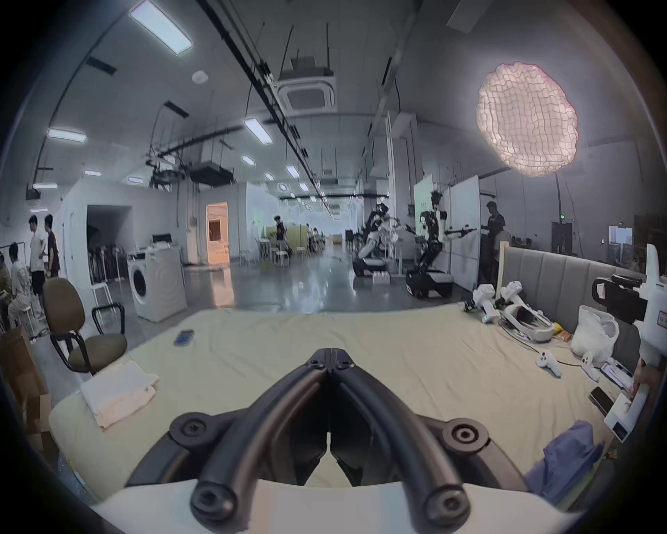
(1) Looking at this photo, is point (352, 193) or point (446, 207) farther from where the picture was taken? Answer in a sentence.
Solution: In terms of distance to the camera, between point (352, 193) and point (446, 207) the larger belongs to point (352, 193).
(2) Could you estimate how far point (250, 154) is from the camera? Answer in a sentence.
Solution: The camera is separated from point (250, 154) by 6.15 meters.
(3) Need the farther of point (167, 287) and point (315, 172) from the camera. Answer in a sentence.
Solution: Of point (167, 287) and point (315, 172), the one farther from the camera is point (315, 172).
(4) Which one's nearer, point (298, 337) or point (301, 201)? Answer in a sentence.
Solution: Looking at point (298, 337) and point (301, 201), what sits nearer the lens is point (298, 337).
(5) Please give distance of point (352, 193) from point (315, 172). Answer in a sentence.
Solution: As the crow flies, point (352, 193) to point (315, 172) is 1.77 meters.
